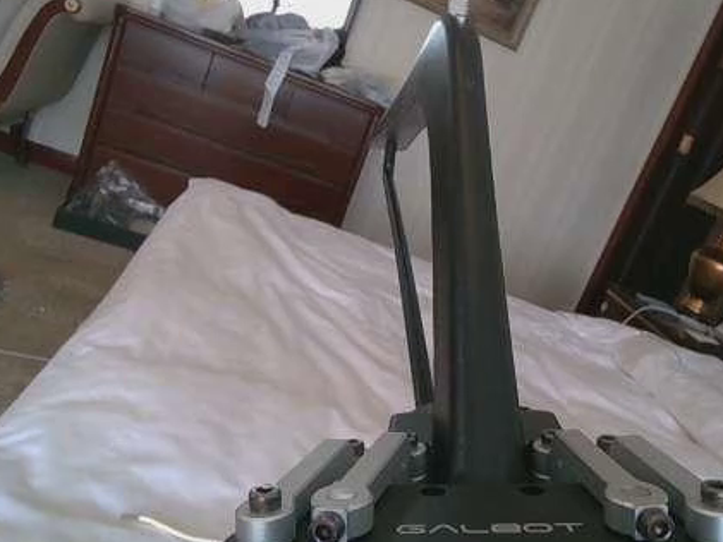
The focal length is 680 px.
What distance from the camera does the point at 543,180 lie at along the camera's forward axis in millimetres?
3741

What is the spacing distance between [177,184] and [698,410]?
2.415 metres

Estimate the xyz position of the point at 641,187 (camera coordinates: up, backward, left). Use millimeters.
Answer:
(474, -3712, -1595)

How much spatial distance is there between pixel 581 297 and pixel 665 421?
9.178ft

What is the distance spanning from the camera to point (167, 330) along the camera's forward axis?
88.7 centimetres

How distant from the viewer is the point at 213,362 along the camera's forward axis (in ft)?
2.762

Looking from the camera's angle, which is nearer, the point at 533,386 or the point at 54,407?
the point at 54,407

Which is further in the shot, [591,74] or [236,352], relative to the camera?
[591,74]

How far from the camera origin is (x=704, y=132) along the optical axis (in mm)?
3545

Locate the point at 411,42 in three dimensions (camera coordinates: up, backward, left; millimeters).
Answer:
(1171, -3449, -259)

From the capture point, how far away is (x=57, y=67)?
2.968m

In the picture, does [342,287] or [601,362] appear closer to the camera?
[342,287]

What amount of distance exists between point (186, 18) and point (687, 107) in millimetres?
2612

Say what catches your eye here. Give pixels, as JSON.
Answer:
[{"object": "clothes hanger", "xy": [461, 194]}]

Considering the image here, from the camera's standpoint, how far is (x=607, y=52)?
354.3cm

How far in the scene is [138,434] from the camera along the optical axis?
669 millimetres

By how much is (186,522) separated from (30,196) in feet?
9.141

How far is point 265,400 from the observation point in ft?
2.614
